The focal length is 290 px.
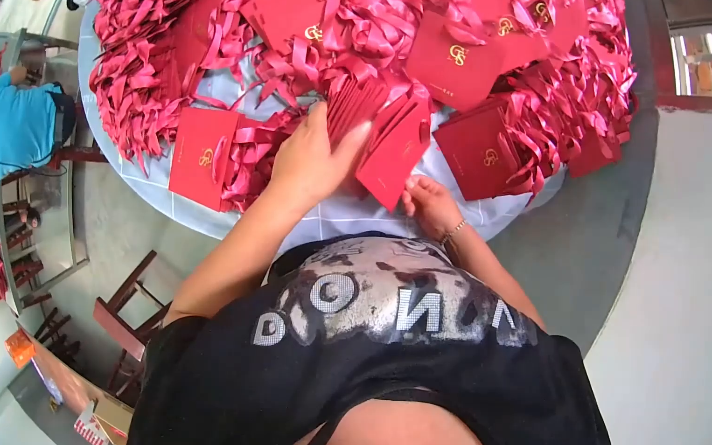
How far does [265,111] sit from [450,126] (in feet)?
1.06

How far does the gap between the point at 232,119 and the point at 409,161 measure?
10.61 inches

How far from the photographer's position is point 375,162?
360 mm

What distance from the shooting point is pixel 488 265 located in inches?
15.49

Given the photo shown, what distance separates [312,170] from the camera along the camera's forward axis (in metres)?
0.30

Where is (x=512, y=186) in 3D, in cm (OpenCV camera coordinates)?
(24.3, -5.8, 39.6)

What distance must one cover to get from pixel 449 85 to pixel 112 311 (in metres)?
1.44

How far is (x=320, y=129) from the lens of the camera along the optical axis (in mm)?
311

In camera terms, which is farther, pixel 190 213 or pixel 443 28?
pixel 190 213

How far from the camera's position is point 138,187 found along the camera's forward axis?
1.576 feet

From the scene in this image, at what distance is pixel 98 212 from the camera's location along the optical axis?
4.173 feet

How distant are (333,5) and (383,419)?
1.678ft

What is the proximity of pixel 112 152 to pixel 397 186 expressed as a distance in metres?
0.63

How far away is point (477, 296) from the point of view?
0.614 feet

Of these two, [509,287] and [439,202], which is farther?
[439,202]

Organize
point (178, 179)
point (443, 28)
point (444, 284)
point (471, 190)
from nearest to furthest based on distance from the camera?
1. point (444, 284)
2. point (443, 28)
3. point (178, 179)
4. point (471, 190)

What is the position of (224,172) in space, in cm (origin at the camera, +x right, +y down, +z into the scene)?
(-17.6, -6.8, 35.3)

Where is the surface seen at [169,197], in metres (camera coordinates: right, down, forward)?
(-0.373, -0.053, 0.488)

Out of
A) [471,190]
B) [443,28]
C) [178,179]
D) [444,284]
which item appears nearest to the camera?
[444,284]

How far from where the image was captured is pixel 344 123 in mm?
333

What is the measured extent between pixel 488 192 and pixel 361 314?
36.9 cm

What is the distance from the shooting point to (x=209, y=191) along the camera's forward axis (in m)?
0.37

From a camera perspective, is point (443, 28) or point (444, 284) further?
point (443, 28)
